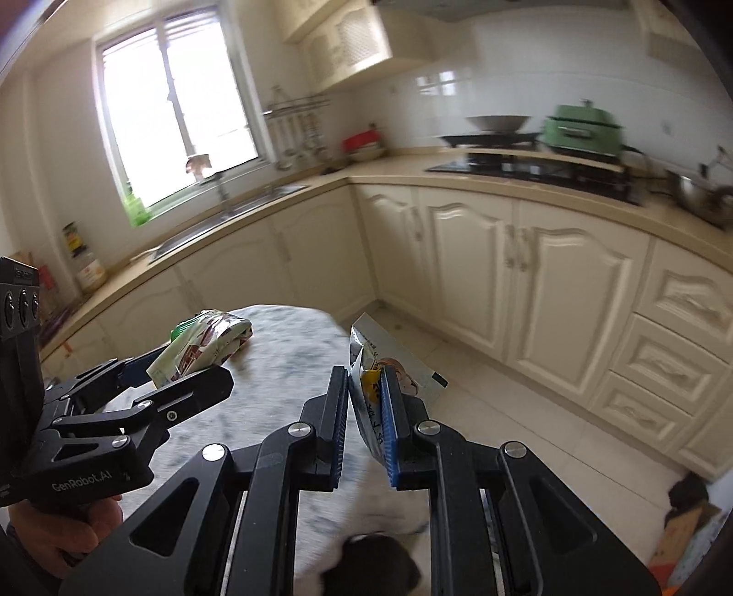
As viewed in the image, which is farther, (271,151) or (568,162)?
(271,151)

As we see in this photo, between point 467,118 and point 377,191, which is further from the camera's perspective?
point 377,191

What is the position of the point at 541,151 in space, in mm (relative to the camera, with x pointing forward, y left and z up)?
(613, -529, 438)

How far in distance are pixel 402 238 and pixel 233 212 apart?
0.86 meters

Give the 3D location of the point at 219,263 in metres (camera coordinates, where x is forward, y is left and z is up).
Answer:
(1.031, 0.563, 0.153)

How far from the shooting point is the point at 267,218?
1.08 metres

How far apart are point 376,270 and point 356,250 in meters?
0.16

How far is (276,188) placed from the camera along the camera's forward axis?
1497 millimetres

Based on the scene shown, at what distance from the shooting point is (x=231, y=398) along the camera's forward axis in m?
0.37

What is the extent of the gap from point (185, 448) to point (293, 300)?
102.0cm

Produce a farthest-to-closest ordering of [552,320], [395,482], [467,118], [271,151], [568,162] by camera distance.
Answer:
[271,151]
[467,118]
[552,320]
[568,162]
[395,482]

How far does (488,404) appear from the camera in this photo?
38.30 inches

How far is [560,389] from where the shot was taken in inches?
32.00

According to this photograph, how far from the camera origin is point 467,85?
0.99 metres

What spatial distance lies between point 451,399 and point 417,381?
1.03 meters

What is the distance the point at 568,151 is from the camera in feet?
1.73

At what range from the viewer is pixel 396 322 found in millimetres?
1508
